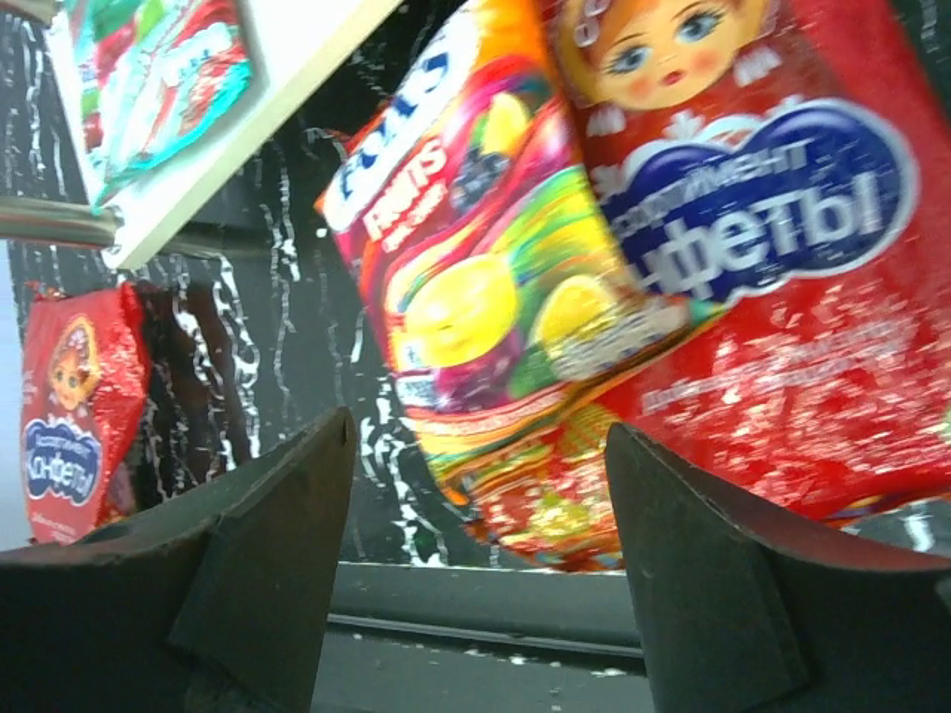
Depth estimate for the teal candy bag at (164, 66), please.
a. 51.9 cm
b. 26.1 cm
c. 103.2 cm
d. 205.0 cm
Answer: b. 26.1 cm
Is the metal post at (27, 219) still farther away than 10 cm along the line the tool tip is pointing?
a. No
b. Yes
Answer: b. Yes
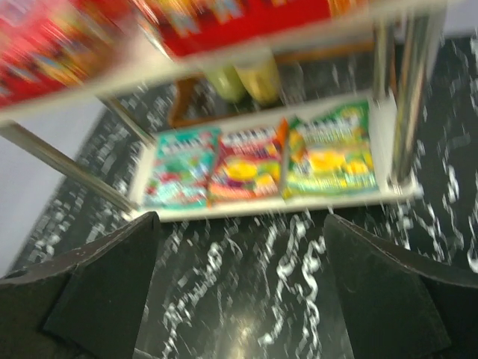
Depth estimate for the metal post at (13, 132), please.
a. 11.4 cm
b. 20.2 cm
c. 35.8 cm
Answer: c. 35.8 cm
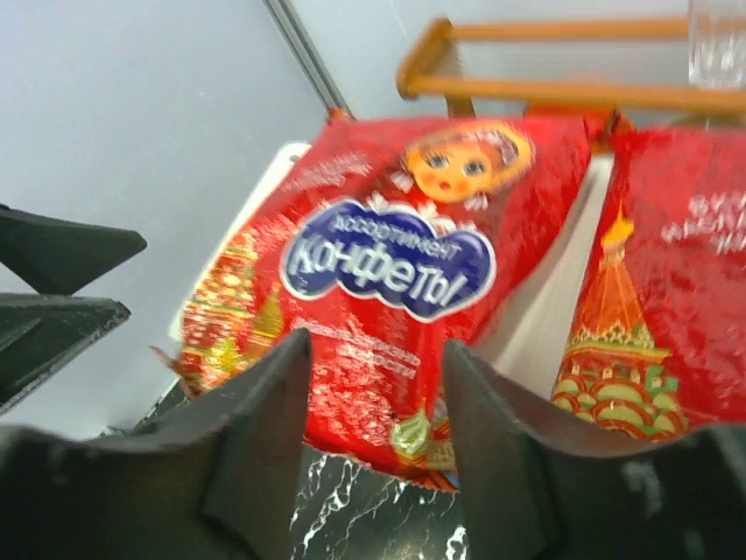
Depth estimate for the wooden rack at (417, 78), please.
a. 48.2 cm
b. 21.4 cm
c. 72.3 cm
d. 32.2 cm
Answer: a. 48.2 cm
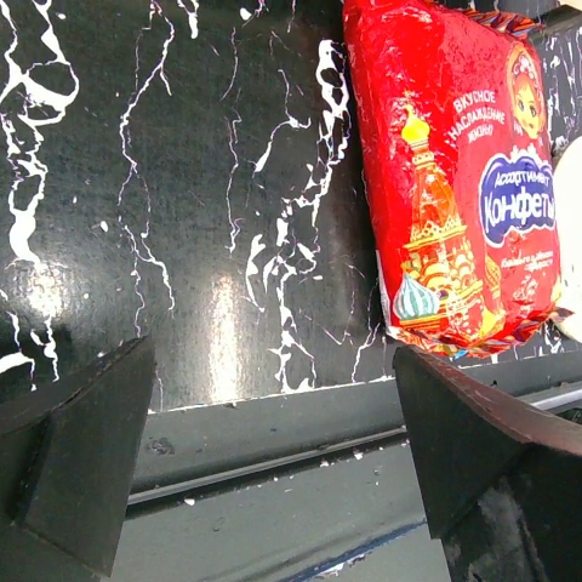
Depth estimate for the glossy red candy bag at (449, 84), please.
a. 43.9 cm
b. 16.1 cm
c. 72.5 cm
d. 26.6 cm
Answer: d. 26.6 cm
